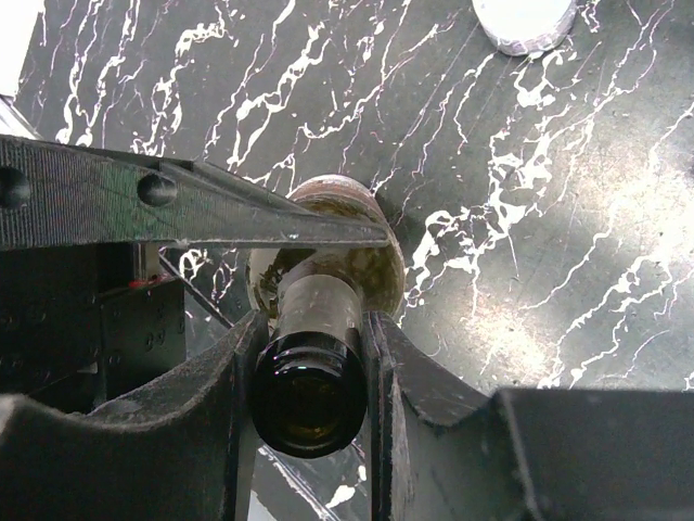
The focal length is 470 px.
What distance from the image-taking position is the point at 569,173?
0.326m

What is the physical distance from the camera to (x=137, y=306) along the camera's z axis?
0.506ft

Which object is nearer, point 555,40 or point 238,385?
point 238,385

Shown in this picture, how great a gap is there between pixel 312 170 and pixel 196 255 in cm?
16.2

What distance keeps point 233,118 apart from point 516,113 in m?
0.260

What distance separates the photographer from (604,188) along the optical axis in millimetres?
317

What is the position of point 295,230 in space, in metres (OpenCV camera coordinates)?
(-0.015, -0.009, 0.139)

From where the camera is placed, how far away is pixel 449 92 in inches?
14.12

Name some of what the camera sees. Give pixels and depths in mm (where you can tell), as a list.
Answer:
- small white cup (523,14)
- bottle (307,380): 114 mm

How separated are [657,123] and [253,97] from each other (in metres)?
0.326

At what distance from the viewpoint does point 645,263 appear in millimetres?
309

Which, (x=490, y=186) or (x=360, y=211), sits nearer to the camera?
(x=360, y=211)

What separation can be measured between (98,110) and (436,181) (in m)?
0.415

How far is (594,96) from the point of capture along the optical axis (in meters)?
0.315

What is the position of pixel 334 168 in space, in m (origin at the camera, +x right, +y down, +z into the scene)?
(-0.011, -0.079, 0.407)

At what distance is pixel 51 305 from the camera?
4.73 inches

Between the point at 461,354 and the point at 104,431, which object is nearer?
the point at 104,431

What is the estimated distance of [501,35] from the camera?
302 mm
